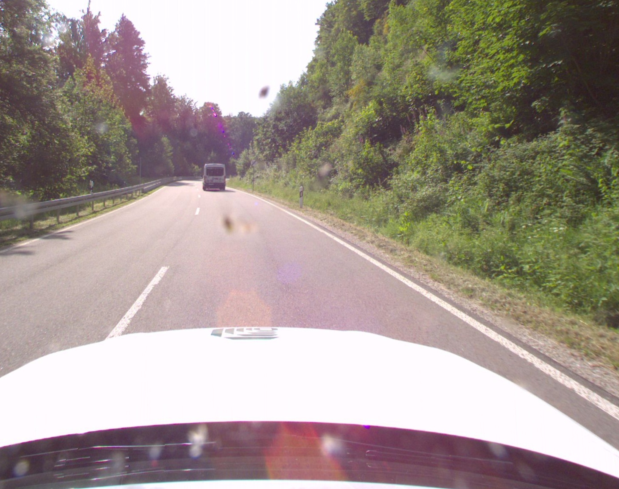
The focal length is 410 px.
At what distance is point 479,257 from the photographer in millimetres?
8380

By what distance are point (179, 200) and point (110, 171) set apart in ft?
47.5

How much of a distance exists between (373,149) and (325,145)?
9.66 m

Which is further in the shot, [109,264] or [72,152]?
[72,152]

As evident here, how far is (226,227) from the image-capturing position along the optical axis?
11.5m

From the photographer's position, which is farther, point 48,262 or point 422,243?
point 422,243

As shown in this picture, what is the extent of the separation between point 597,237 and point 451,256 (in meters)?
2.25

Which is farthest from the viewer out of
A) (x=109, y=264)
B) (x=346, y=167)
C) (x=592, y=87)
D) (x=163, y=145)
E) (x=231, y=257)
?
(x=163, y=145)

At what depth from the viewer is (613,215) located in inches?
295

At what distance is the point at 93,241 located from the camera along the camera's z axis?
9212 millimetres

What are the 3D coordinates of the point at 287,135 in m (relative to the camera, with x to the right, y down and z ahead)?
(-2.57, -11.73, 44.01)

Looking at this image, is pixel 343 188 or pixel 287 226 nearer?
pixel 287 226

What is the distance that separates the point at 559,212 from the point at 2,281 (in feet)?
31.3

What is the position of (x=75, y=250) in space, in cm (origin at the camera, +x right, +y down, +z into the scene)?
(-486, 18, 797)

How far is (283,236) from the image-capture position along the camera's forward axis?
10156 mm

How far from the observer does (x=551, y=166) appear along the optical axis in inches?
378

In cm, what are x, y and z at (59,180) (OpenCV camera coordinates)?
(-1347, -325, 2002)

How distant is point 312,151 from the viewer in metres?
28.7

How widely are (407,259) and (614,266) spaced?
2.66m

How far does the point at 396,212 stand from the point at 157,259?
8.37 m

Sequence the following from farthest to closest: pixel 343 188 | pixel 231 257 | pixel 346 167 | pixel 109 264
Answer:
pixel 346 167 > pixel 343 188 > pixel 231 257 > pixel 109 264

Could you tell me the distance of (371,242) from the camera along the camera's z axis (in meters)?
9.48

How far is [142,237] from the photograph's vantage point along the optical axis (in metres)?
9.75
